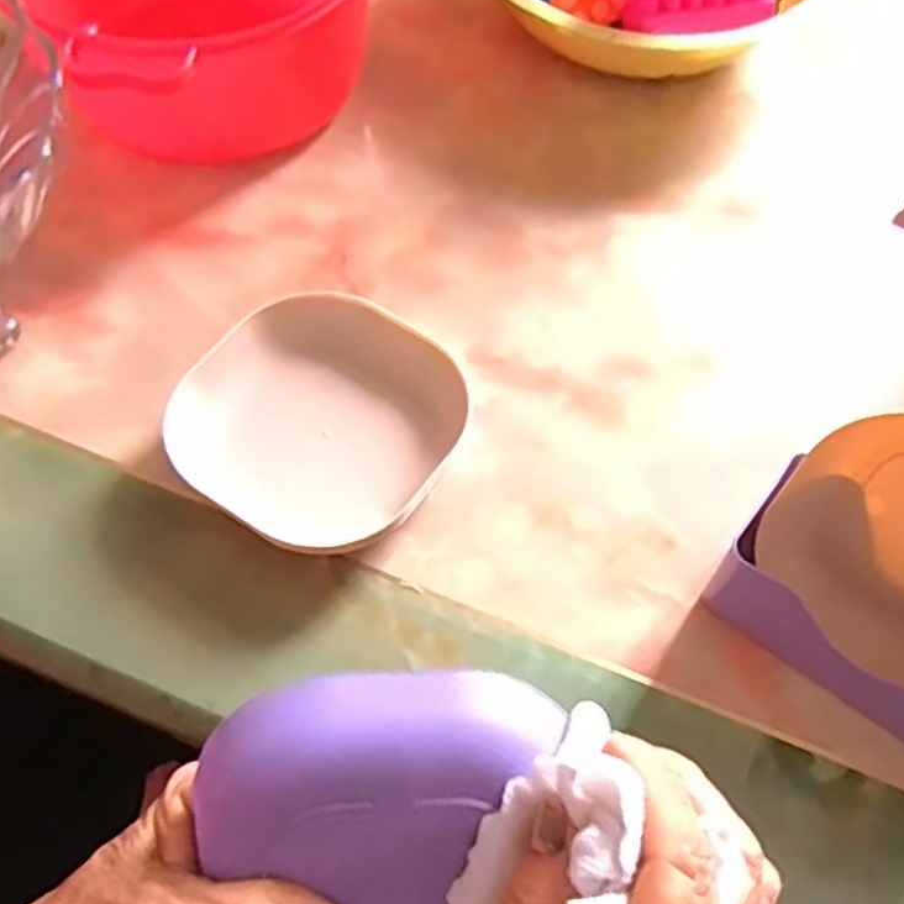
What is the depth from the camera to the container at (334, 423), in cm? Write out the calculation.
Edge pixels: (210, 348), (425, 498)
Physical size parallel to the image plane ≈ 13.1 cm
Size in the image = √((425 − 210)² + (498 − 348)²) = 262 px
Focal length ≈ 850 px
Depth = focal length × physical size / size in the image = 850 × 13.1 / 262 = 42.5 cm
